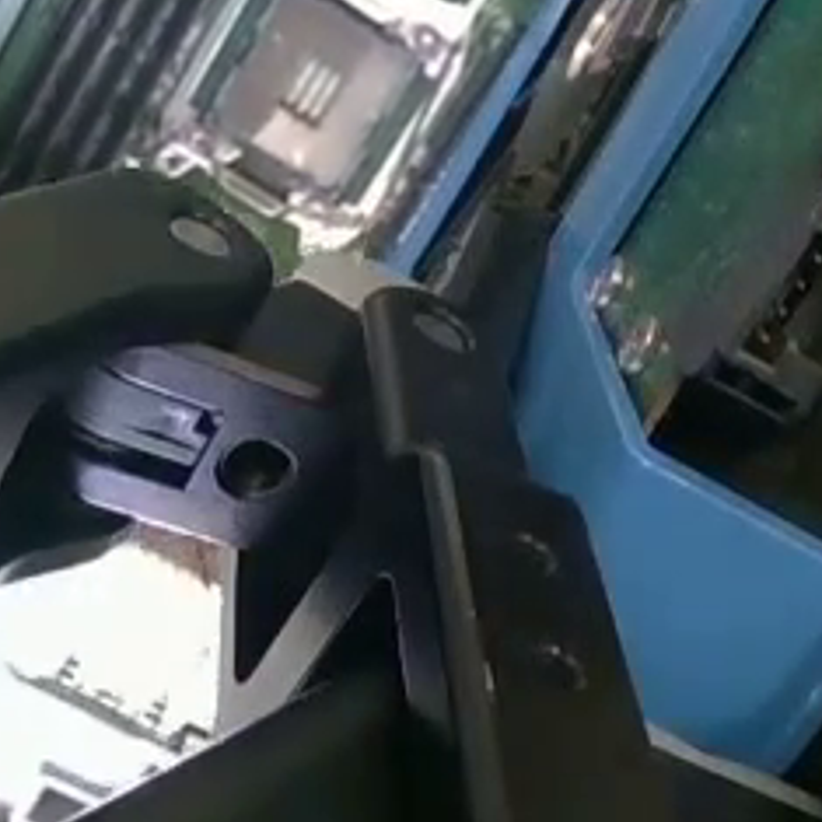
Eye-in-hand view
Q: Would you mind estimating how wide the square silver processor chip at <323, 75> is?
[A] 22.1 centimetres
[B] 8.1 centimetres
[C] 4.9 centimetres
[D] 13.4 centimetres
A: [C] 4.9 centimetres
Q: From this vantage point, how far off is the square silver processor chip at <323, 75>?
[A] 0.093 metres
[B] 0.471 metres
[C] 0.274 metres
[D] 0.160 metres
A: [B] 0.471 metres
